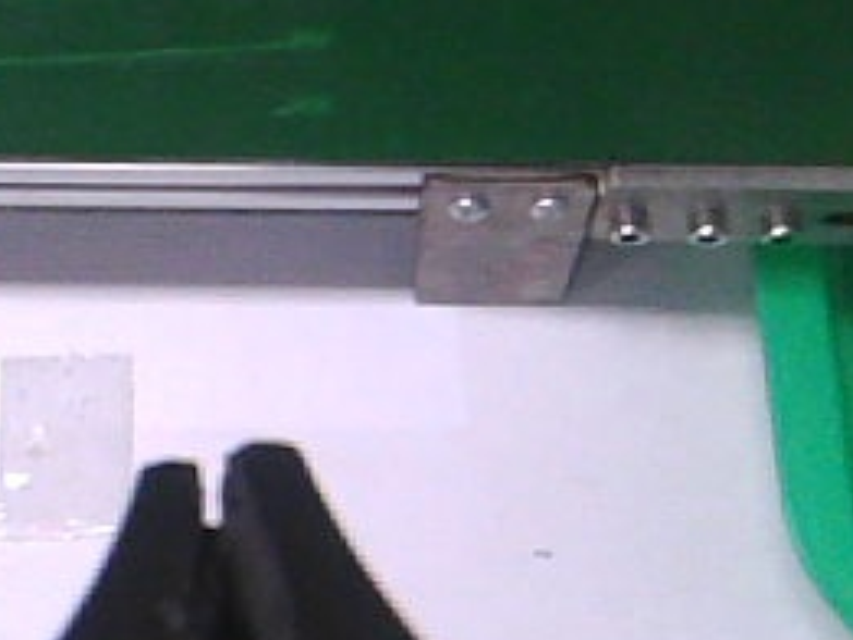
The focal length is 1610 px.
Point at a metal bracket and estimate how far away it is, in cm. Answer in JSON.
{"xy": [501, 236], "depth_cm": 32.9}
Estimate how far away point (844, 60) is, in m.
0.311
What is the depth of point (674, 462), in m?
0.351
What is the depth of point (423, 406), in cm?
36.0
